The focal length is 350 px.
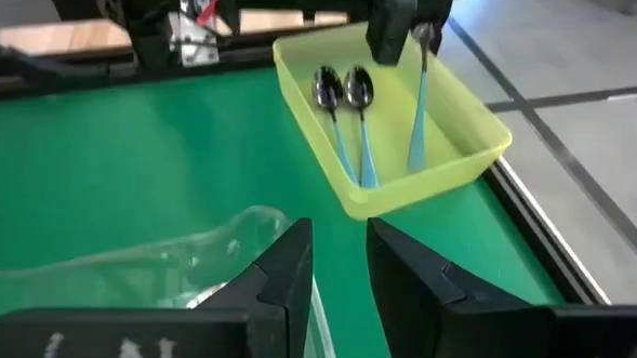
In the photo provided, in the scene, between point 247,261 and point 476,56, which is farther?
point 476,56

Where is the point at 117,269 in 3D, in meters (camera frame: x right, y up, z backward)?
(-0.187, -0.084, -0.323)

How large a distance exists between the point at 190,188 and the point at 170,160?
2.03 inches

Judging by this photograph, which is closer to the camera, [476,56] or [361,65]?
[361,65]

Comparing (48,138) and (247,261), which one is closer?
(247,261)

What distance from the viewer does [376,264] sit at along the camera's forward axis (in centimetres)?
9.5

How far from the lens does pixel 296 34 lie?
559 mm

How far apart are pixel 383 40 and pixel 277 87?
258 mm

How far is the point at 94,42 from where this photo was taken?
1.777 ft

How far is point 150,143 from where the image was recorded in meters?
0.42

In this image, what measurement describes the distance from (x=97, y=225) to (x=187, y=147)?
0.13 metres

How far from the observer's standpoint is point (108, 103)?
463 millimetres

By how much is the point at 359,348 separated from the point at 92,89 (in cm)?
47.3

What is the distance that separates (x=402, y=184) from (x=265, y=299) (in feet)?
0.92

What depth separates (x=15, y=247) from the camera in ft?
1.09

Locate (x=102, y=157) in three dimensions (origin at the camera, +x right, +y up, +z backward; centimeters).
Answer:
(-25.3, 2.5, -40.5)

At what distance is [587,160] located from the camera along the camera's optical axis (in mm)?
1573

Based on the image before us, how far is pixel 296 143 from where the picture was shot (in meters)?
0.43

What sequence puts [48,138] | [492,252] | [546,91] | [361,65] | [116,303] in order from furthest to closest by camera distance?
[546,91]
[361,65]
[48,138]
[492,252]
[116,303]

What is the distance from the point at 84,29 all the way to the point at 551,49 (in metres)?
2.40

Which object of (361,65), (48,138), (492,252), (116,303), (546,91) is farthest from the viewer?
(546,91)

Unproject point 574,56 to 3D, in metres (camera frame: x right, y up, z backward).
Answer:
(1.502, 0.716, -2.056)

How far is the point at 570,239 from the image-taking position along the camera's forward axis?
4.364 ft
